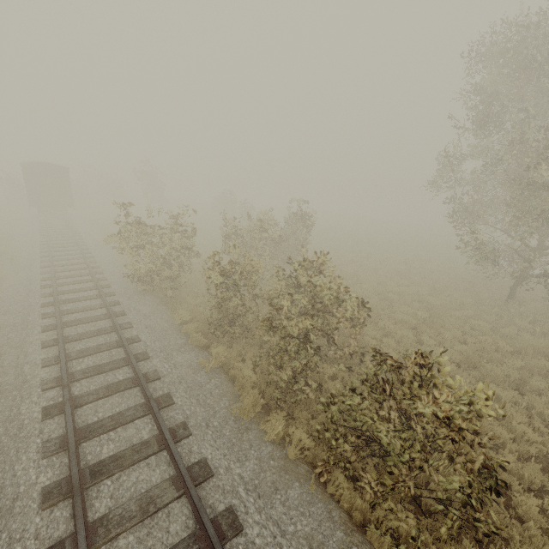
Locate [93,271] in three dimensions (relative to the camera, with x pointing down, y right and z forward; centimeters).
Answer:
(-15, -910, 1377)

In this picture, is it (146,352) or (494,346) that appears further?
(494,346)

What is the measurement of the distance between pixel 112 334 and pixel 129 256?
3.33 meters

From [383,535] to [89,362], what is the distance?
8.02 m

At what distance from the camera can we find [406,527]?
4.00m

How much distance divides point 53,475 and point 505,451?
9532 mm

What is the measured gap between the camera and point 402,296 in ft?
51.0

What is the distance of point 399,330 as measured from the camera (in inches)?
444

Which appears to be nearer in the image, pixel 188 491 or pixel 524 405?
pixel 188 491

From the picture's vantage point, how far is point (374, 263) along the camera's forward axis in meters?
21.6

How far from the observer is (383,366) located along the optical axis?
5352 mm

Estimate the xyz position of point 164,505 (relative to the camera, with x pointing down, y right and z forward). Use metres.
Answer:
(3.86, -1.84, 4.58)

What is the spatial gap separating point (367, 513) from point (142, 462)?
4364 mm

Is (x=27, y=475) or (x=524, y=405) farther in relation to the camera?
(x=524, y=405)

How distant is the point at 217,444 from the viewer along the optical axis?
5.81 meters

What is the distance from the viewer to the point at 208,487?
495 centimetres

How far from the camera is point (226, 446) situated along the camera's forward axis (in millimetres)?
5859

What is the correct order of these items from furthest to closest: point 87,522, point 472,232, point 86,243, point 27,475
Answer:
point 86,243, point 472,232, point 27,475, point 87,522

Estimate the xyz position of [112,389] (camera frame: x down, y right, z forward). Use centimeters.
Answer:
(288, -403, 684)

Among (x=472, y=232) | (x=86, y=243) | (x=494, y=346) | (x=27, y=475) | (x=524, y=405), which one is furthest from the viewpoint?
(x=86, y=243)

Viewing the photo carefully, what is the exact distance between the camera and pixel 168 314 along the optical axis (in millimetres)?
11242

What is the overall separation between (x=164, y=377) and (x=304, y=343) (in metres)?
3.95
